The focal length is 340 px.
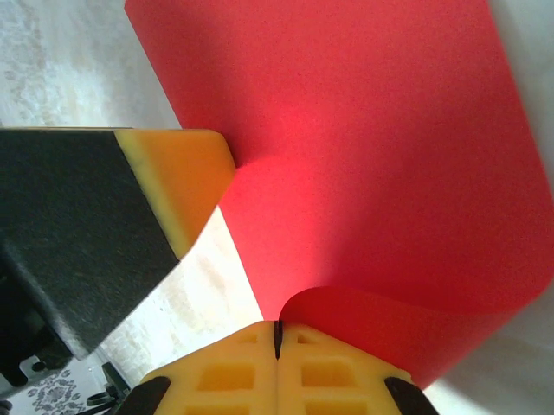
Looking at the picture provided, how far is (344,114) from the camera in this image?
3.10 inches

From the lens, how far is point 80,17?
16.9 cm

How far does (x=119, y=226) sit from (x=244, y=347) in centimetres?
4.0

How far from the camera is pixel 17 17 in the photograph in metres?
0.249

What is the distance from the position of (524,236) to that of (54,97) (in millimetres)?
295

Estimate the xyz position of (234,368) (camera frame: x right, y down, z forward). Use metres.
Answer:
(-0.009, 0.033, 0.071)

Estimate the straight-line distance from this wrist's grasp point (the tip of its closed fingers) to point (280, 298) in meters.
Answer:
0.028

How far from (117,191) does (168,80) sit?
67mm

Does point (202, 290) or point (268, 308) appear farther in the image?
point (202, 290)

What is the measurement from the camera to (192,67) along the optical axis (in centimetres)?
11.5

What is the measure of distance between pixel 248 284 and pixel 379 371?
7.7 centimetres

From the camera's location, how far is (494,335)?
0.232 ft

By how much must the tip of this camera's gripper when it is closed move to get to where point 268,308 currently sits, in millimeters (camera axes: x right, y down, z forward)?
(-4, 2, 36)

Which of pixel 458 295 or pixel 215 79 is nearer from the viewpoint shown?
pixel 458 295

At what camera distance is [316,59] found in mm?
80

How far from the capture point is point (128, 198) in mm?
80

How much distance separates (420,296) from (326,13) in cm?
6.7

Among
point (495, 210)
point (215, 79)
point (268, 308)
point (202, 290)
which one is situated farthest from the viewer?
point (202, 290)

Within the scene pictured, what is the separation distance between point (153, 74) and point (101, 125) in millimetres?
80

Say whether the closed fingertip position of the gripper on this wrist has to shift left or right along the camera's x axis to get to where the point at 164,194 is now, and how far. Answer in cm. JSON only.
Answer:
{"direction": "left", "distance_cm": 2.8}

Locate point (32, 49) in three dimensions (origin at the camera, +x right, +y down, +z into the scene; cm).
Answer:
(-18.1, -12.0, 25.0)

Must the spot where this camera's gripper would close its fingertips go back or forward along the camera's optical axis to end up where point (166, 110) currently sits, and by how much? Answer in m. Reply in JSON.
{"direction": "forward", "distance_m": 0.044}

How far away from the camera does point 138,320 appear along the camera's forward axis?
28.1 cm

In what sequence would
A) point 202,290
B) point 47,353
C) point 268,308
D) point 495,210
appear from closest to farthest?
point 495,210 < point 47,353 < point 268,308 < point 202,290

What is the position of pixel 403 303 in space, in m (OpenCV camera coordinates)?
(0.031, 0.023, 0.083)

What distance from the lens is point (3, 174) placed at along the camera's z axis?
0.067m
